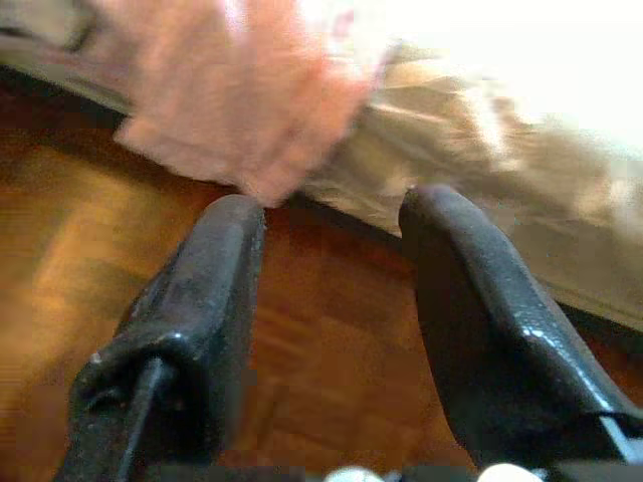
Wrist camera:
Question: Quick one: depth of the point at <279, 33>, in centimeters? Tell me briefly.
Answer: From where the picture was taken, the point at <279, 33> is about 29.6 centimeters away.

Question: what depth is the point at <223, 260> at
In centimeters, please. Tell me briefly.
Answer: The distance between the lens and the point at <223, 260> is 6.5 centimeters.

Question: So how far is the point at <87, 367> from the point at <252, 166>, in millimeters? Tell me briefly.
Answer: The point at <87, 367> and the point at <252, 166> are 358 millimeters apart.

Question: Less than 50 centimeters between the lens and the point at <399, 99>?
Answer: yes

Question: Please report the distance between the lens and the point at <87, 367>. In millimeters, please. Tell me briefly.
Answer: The point at <87, 367> appears at a camera distance of 63 millimeters.

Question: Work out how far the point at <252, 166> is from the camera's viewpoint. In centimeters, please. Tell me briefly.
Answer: The depth of the point at <252, 166> is 40.7 centimeters.

